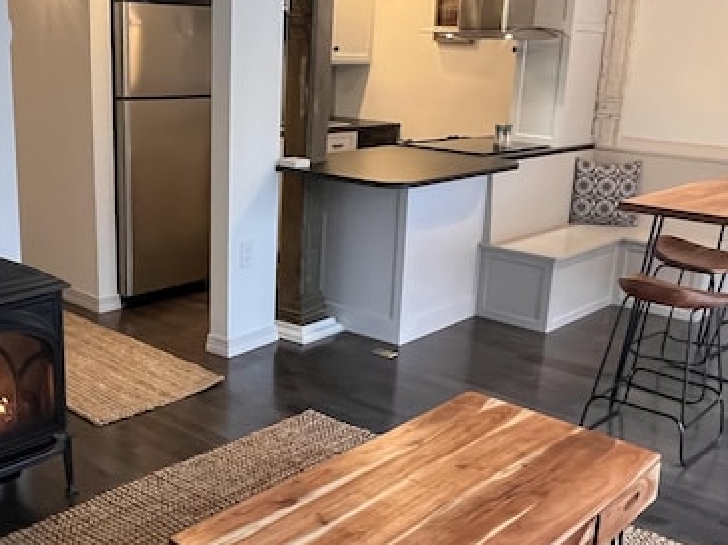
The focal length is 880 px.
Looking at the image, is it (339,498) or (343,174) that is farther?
(343,174)

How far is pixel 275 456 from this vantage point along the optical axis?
3.20m

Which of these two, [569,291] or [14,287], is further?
[569,291]

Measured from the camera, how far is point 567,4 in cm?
546

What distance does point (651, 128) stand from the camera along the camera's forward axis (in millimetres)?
5827

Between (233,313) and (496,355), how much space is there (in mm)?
1346

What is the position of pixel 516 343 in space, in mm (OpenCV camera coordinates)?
(800, 375, 4719)

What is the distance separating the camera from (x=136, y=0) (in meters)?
4.56

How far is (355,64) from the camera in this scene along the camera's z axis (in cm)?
695

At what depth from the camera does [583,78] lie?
5714 millimetres

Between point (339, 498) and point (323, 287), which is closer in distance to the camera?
point (339, 498)

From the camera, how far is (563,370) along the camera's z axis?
434cm

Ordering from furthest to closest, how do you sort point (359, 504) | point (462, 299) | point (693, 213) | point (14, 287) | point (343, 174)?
point (462, 299) → point (343, 174) → point (693, 213) → point (14, 287) → point (359, 504)

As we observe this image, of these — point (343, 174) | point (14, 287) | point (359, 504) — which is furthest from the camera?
point (343, 174)

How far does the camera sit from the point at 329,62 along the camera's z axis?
437cm

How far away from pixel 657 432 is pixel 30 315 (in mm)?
2509

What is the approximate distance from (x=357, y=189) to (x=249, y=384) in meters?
1.24

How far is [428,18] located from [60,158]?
3032mm

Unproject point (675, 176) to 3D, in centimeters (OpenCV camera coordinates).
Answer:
(193, -60, 565)

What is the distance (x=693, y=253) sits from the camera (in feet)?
12.8

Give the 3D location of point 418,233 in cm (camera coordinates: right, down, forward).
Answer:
(27, -20, 453)

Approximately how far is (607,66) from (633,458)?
13.1 feet

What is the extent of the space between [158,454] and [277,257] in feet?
4.96
